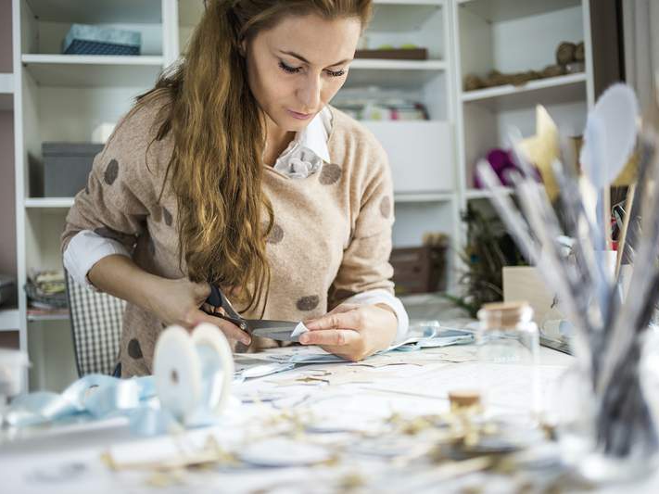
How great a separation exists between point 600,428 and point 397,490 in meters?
0.16

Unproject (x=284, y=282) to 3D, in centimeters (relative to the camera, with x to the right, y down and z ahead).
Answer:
(-8, 6, 124)

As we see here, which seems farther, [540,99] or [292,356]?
[540,99]

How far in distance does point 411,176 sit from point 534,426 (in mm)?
1950

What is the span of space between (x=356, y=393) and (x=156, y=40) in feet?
7.02

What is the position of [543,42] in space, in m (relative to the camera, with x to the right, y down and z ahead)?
(0.81, -0.78, 2.61)

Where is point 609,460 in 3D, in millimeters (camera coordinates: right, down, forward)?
(196, 150, 484)

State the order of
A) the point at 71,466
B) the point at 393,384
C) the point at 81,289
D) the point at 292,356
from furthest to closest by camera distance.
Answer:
the point at 81,289
the point at 292,356
the point at 393,384
the point at 71,466

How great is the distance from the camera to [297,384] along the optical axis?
0.87 metres

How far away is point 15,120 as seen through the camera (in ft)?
7.41

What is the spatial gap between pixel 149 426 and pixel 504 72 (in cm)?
239

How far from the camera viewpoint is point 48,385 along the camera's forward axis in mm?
2580

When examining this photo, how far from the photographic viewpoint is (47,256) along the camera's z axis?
101 inches

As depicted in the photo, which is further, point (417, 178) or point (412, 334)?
point (417, 178)

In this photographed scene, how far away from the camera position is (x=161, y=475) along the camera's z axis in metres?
0.50

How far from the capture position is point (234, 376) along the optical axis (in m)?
0.92

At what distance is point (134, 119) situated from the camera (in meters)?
1.20

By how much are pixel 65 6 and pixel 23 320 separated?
3.54 feet

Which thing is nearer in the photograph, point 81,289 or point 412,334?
point 412,334

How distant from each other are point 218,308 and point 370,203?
38cm

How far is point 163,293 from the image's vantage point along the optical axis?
108 centimetres

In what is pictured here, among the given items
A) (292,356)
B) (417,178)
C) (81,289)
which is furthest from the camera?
(417,178)

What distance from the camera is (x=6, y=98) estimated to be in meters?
2.32
